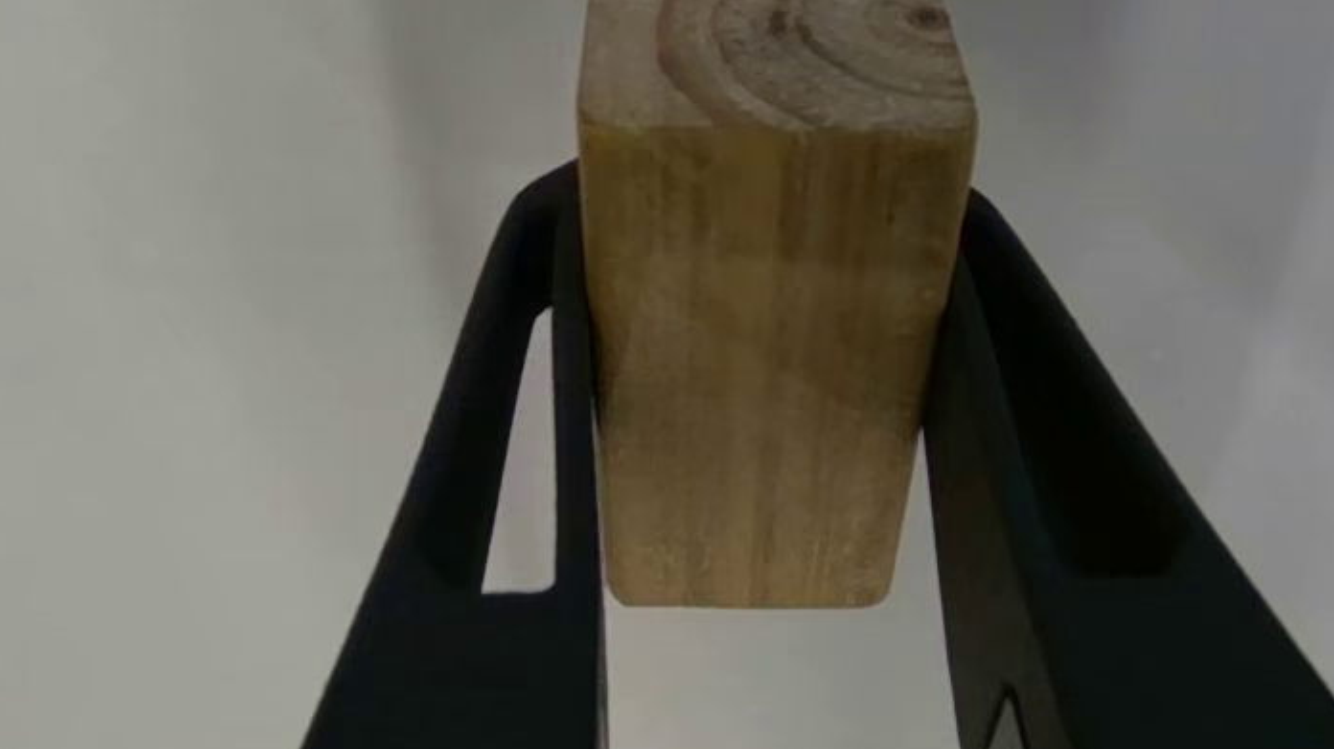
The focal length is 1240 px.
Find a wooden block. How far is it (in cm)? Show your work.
Pixel: (773, 75)
Edge pixels: (589, 276), (947, 276)
Size in the image = 947 − 589 = 358 px
True size ≈ 2.8 cm
Distance from the camera = focal length × true size / size in the image = 1240 × 2.8 / 358 = 9.7 cm
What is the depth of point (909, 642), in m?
0.216
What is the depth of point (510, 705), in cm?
6.9
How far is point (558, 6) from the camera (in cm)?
14.1
